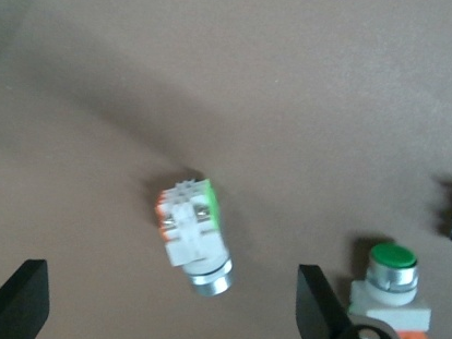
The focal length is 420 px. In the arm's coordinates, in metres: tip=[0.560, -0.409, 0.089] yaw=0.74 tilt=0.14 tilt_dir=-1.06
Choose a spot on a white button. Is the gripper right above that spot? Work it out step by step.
White button: pixel (194, 230)
Spot straight below the gripper: (183, 222)
Offset right in the picture ≈ 0.006 m
Offset up in the picture ≈ -0.004 m
Picture right, in the arm's axes = (cos(yaw), sin(yaw)) = (cos(0.74), sin(0.74)) = (0.738, 0.674)
Picture up, in the arm's axes = (-sin(yaw), cos(yaw)) = (-0.674, 0.738)
Move = offset right × picture right + offset up × picture up = 0.006 × (0.738, 0.674) + (-0.004) × (-0.674, 0.738) = (0.007, 0.001) m
Goal = tip + move = (0.560, -0.409) + (0.007, 0.001) = (0.567, -0.408) m
Distance to move = √(0.007² + 0.001²) = 0.007 m
Lined up (within 0.02 m)? 0.007 < 0.02, so yes
